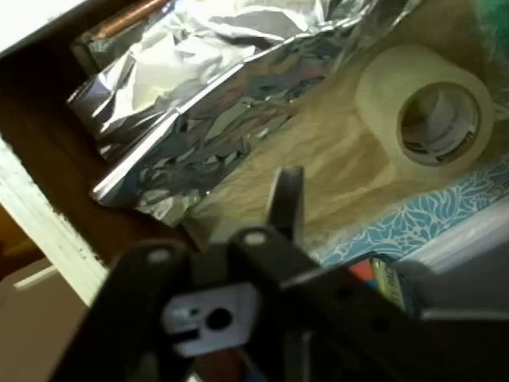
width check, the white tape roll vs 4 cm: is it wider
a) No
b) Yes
b
